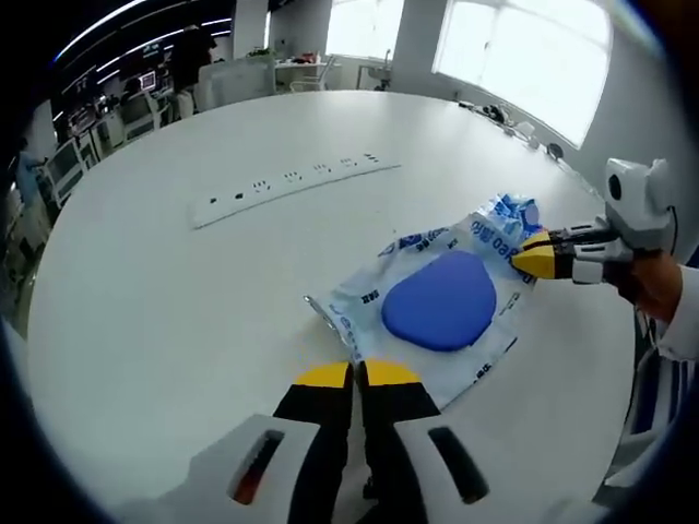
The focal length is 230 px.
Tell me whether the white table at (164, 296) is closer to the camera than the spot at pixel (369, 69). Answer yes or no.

Yes

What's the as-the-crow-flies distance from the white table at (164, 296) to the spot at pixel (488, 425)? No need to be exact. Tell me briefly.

distance from the white table at (164, 296) to the spot at pixel (488, 425) is roughly 279 mm

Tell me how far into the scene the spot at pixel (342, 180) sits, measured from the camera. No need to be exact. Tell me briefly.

Relative to the camera, the spot at pixel (342, 180) sits at a depth of 275 mm.

